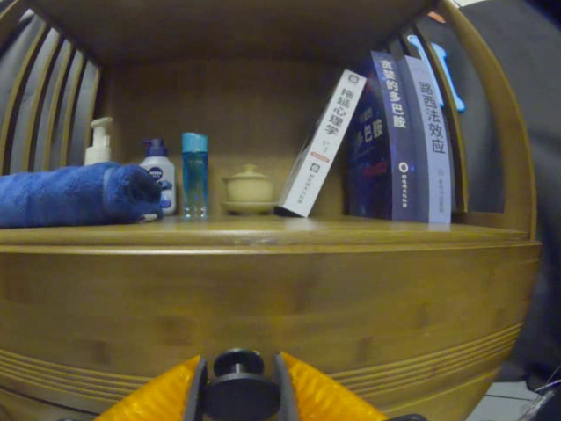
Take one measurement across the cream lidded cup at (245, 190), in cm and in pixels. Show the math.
Real span: about 7.0 cm
Edge pixels: (225, 190), (274, 190)
Span in the image = 274 - 225 = 49 px
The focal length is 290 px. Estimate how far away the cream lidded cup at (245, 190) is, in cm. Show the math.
Depth = focal length * real span / span in the image = 290 * 7.0 / 49 = 41.4 cm
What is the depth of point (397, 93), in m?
0.271
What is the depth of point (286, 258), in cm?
13.9
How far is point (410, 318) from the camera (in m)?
0.150
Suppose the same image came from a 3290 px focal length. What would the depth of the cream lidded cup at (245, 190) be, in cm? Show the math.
Depth = focal length * real span / span in the image = 3290 * 7.0 / 49 = 470.0 cm
